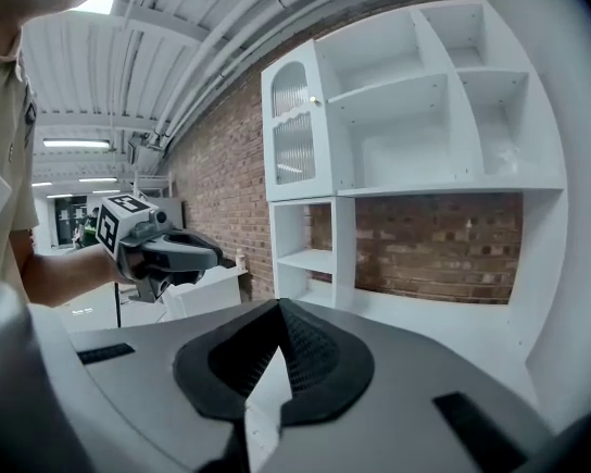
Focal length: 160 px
- point column 134, row 150 vs point column 410, row 323 closest: point column 410, row 323
- closer: point column 156, row 227 or point column 329, row 219: point column 156, row 227
- nearer to lens (point column 234, row 218 / point column 150, row 167): point column 234, row 218
- point column 422, row 272 distance from lens: 65.1 centimetres
- point column 329, row 219 ↔ point column 150, row 167 distance: 467.8 centimetres
- point column 134, row 150 / point column 410, row 323 distance: 451.0 centimetres
